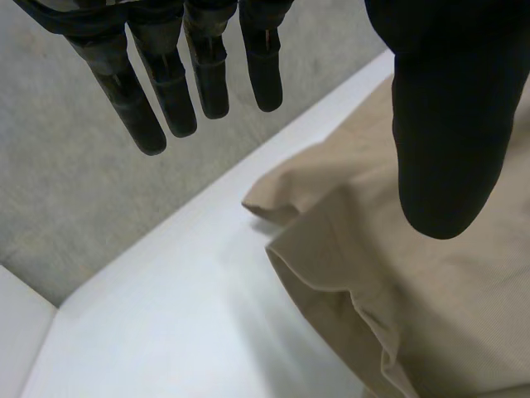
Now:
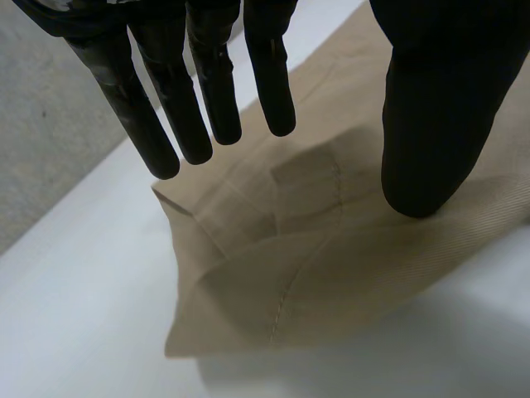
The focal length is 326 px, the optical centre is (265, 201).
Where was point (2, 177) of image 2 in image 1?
[130, 203]
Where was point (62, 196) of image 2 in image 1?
[163, 220]
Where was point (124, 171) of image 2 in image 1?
[207, 211]
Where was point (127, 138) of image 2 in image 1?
[211, 185]
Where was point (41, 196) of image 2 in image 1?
[150, 219]
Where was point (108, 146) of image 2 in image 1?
[198, 189]
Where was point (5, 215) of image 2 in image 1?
[127, 228]
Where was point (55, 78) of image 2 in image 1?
[173, 142]
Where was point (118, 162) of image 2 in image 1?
[203, 203]
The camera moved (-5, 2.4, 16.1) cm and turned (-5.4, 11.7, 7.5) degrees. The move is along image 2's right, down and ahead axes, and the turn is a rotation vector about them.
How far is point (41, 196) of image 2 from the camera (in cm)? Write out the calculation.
In image 1: (150, 219)
Lens distortion: small
Without the rotation = (150, 219) rotated by (5.4, -11.7, -7.5) degrees = (71, 209)
Disparity in x = 71 - 41 = 30 px
Pixels from centre = 71 - 265 = -194 px
Depth = (focal length * move right - pixels from centre * move ahead) / disparity = (326 * (-5) - (-194) * 16.1) / 30 = (-1630 - (-3123.4)) / 30 = 1493.4 / 30 = 49.8 cm
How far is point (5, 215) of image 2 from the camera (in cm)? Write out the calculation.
In image 1: (127, 228)
Lens distortion: small
Without the rotation = (127, 228) rotated by (5.4, -11.7, -7.5) degrees = (45, 223)
Disparity in x = 45 - 5 = 40 px
Pixels from centre = 45 - 265 = -220 px
Depth = (focal length * move right - pixels from centre * move ahead) / disparity = (326 * (-5) - (-220) * 16.1) / 40 = (-1630 - (-3542)) / 40 = 1912 / 40 = 47.8 cm
